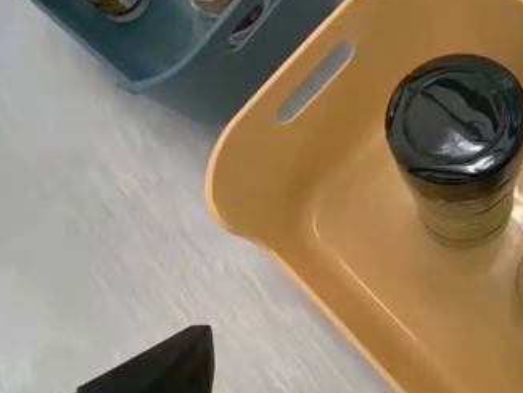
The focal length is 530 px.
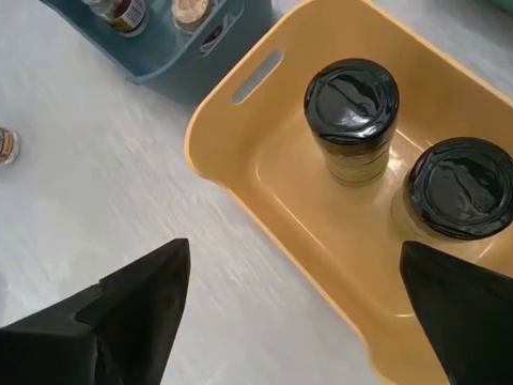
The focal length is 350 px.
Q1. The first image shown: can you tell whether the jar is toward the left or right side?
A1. Right

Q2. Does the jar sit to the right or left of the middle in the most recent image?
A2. Right

